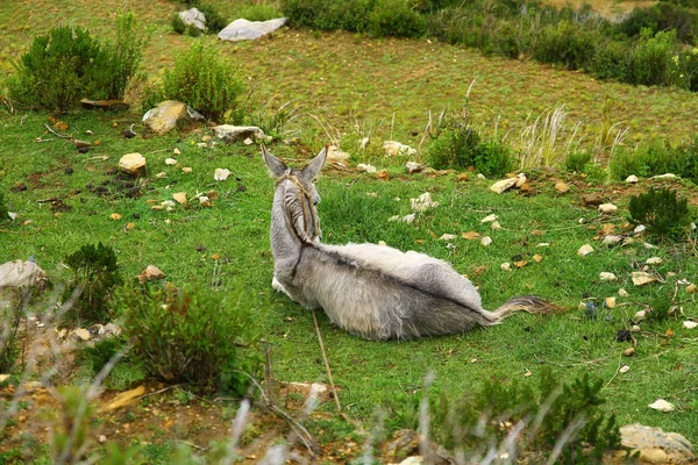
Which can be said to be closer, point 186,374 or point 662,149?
point 186,374

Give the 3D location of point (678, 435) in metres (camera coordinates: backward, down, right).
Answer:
(-5.51, 1.19, 1.93)

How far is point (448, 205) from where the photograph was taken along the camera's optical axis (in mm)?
10000

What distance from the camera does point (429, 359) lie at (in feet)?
23.7

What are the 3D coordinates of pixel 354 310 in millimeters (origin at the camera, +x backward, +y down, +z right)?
(-7617, 634, 42)

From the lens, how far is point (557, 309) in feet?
25.8

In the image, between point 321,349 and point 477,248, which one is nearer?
point 321,349

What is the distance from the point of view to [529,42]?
18672mm

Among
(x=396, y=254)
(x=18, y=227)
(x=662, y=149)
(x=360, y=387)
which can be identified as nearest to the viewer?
(x=360, y=387)

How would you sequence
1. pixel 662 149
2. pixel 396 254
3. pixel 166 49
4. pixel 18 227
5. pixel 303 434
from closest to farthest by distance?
pixel 303 434 → pixel 396 254 → pixel 18 227 → pixel 662 149 → pixel 166 49

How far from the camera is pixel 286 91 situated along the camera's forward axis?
55.8ft

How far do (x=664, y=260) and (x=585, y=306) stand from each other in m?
1.19

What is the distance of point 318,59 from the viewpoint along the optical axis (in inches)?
724

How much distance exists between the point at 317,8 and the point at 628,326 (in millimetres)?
13642

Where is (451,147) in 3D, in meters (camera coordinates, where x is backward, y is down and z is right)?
(-11.66, -1.06, 1.27)

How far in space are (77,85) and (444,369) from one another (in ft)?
24.9

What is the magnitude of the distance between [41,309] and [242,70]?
1071 cm

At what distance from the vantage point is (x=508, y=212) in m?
9.92

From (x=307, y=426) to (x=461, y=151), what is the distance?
6.77m

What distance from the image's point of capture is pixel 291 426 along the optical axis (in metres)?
5.17

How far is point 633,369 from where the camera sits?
6855mm

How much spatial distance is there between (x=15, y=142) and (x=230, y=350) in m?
7.30
